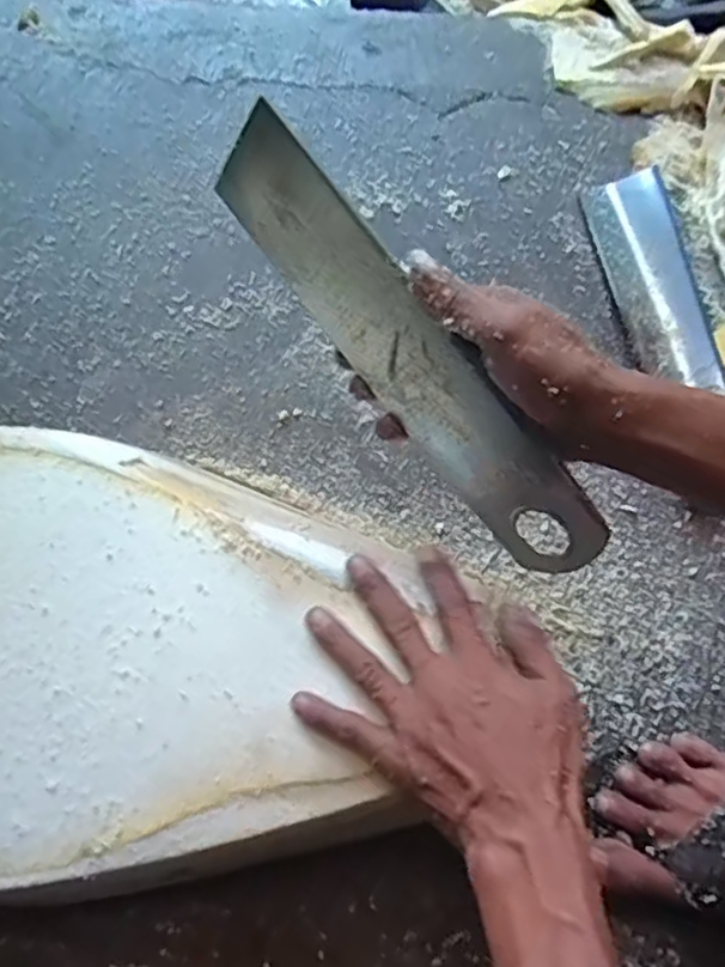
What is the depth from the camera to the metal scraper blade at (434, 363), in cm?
41.3
